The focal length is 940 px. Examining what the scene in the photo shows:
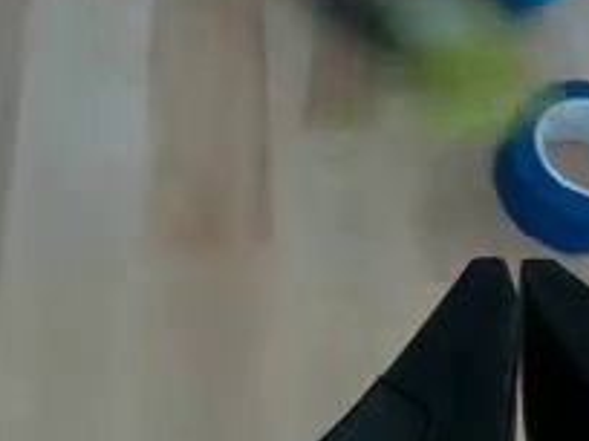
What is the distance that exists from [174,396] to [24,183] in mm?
90

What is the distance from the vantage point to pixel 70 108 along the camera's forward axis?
13.55 inches

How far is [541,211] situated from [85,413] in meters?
0.160

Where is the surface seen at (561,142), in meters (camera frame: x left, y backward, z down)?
(-0.104, -0.355, -0.030)

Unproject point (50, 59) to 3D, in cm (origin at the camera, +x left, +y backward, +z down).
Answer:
(8.6, -35.4, -5.9)

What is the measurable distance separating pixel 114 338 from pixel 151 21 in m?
0.128

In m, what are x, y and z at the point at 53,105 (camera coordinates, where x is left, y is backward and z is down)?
(0.082, -0.344, -0.041)

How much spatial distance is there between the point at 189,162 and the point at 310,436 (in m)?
0.105

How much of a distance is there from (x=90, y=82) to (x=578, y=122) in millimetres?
179

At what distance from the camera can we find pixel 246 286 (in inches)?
12.42

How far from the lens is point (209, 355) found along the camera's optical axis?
30.3cm

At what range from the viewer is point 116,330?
305mm

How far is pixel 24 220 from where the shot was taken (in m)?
0.322

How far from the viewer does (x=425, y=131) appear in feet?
1.152

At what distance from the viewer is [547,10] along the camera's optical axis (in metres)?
0.388

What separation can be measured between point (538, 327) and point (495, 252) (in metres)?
0.246

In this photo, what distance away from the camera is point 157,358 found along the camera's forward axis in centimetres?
30.1

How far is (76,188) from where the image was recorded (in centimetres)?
32.9
